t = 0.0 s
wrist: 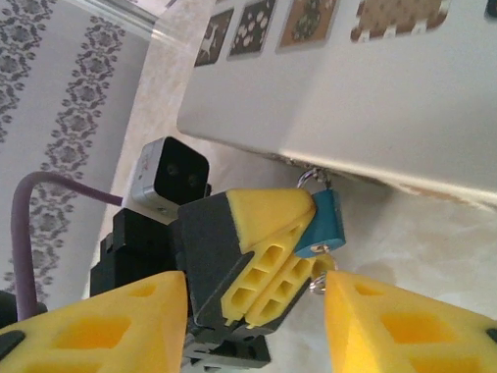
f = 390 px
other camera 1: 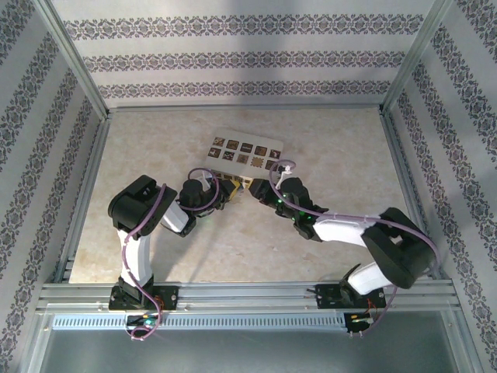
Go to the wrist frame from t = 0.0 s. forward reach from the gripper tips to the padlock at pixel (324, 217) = 6.9 cm
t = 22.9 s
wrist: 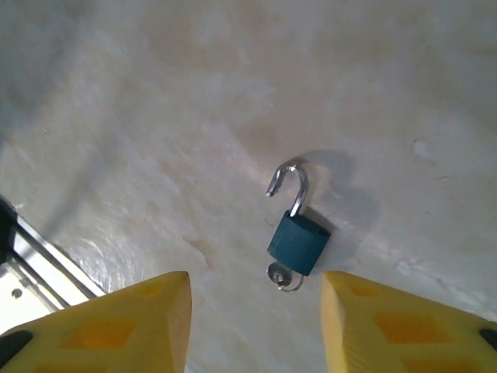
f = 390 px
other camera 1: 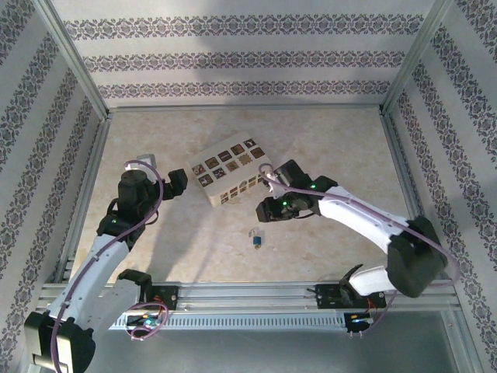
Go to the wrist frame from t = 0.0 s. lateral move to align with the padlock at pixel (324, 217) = right 3.0 cm
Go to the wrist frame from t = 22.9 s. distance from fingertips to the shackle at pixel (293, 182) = 10.5 cm
